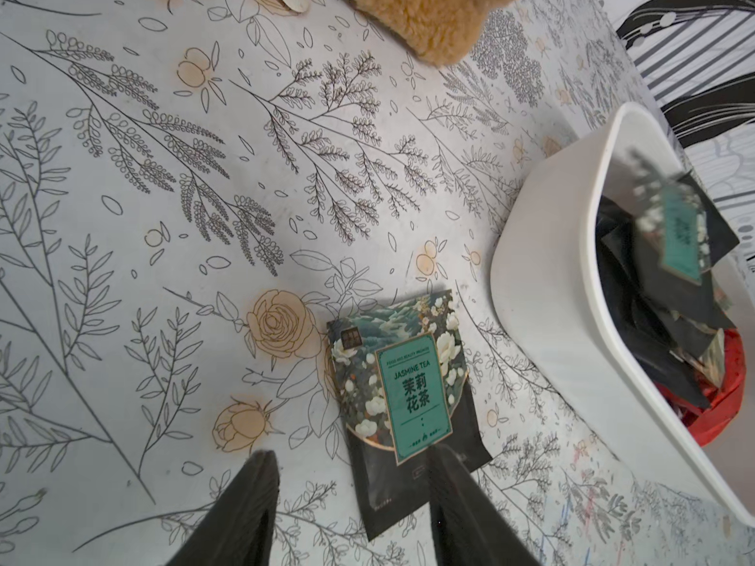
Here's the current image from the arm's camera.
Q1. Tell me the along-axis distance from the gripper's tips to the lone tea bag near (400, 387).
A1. 5.4cm

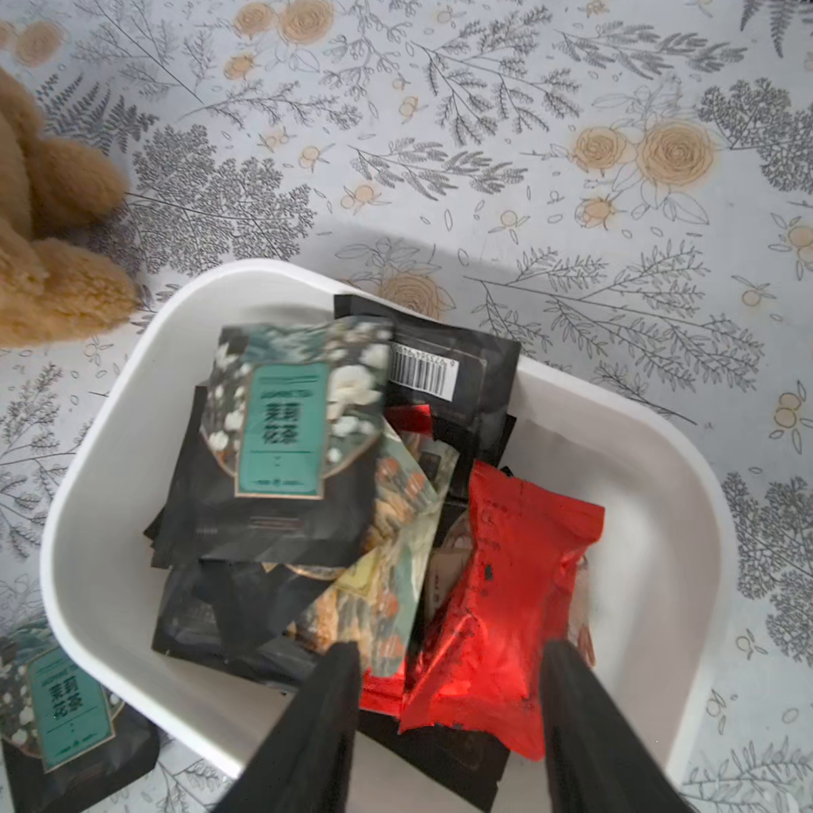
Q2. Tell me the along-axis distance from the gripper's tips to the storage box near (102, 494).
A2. 9.4cm

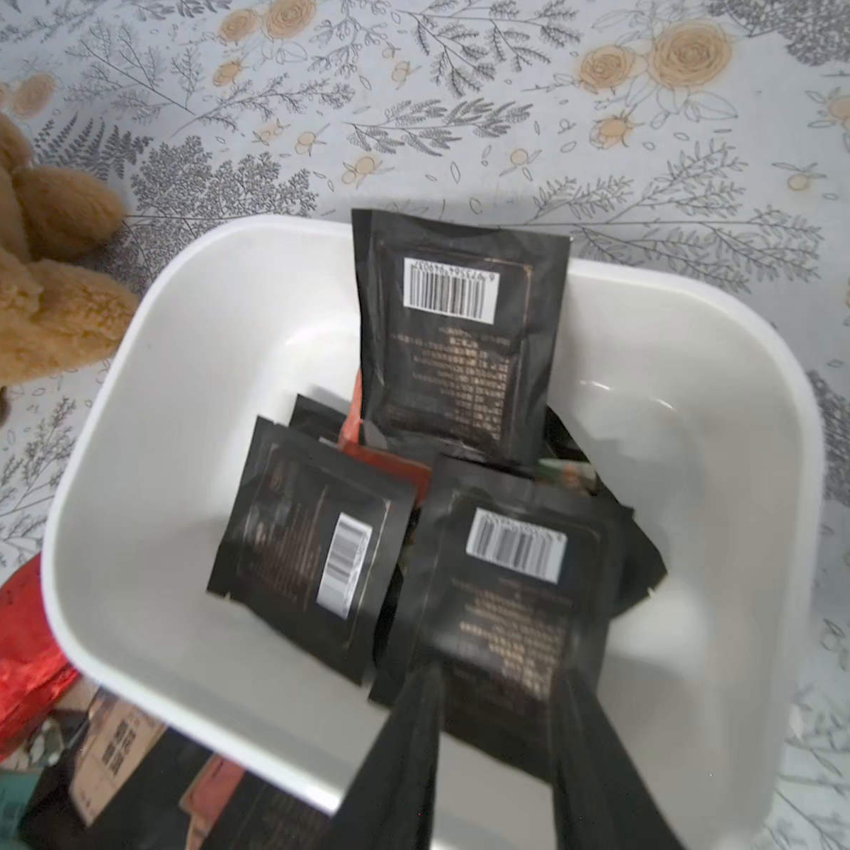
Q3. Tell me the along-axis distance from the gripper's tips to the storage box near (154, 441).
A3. 11.1cm

